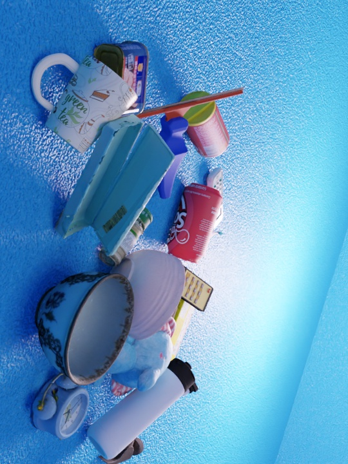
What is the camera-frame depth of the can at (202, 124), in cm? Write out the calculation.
Opposite edges: (191, 92), (217, 156)
True span parallel to the image plane: about 12.2 cm
Apparent span = sqrt((217 - 191)^2 + (156 - 92)^2) = 69 px
Focal length: about 590 px
Depth = focal length * true span / apparent span = 590 * 12.2 / 69 = 104.3 cm
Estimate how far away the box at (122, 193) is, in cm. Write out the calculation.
Opposite edges: (129, 115), (69, 236)
True span parallel to the image plane: about 17.6 cm
Apparent span = sqrt((129 - 69)^2 + (236 - 115)^2) = 135 px
Depth = focal length * true span / apparent span = 590 * 17.6 / 135 = 76.9 cm
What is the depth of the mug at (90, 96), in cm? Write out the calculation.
Opposite edges: (40, 60), (115, 119)
True span parallel to the image plane: about 11.6 cm
Apparent span = sqrt((115 - 40)^2 + (119 - 60)^2) = 95 px
Depth = focal length * true span / apparent span = 590 * 11.6 / 95 = 72.0 cm
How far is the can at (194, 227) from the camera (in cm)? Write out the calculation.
Opposite edges: (207, 185), (181, 259)
True span parallel to the image plane: about 14.7 cm
Apparent span = sqrt((207 - 181)^2 + (259 - 185)^2) = 78 px
Depth = focal length * true span / apparent span = 590 * 14.7 / 78 = 111.2 cm
